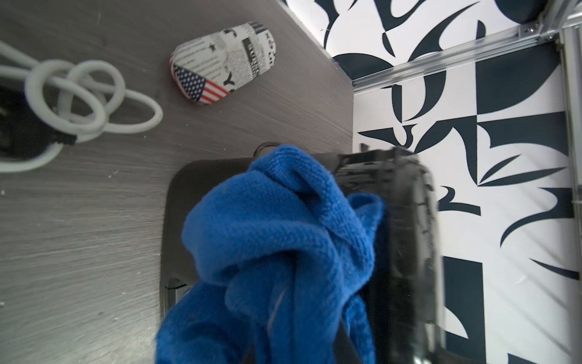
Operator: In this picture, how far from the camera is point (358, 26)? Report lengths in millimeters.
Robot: 475 mm.
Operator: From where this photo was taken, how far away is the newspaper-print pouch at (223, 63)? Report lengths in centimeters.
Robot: 23.8 cm.
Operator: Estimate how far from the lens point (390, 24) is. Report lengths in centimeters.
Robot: 46.7 cm.
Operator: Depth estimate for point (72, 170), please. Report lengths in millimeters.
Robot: 167 mm.
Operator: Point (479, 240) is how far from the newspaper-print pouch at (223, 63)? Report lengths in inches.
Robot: 24.5 in.
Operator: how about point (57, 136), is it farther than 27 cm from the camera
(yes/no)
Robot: No.
